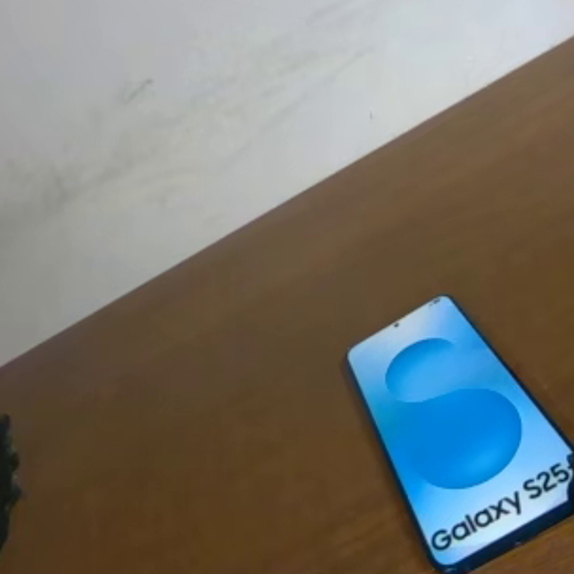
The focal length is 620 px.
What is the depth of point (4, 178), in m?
0.587
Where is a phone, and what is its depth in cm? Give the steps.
Position in the image: (480, 452)
Edge pixels: (391, 465), (527, 395)
Apparent size = sqrt((527 - 391)^2 + (465 - 395)^2) = 153 px
Physical size ≈ 7.4 cm
Depth = focal length * physical size / apparent size = 620 * 7.4 / 153 = 30.0 cm
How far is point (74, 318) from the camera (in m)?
0.661
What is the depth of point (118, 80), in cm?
56.6
